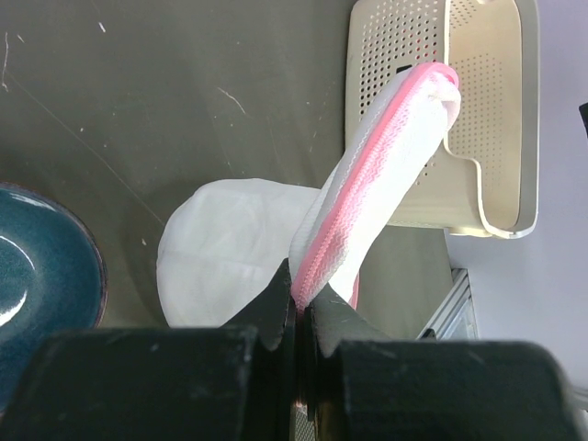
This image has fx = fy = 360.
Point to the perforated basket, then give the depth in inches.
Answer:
(487, 110), 24.5 inches
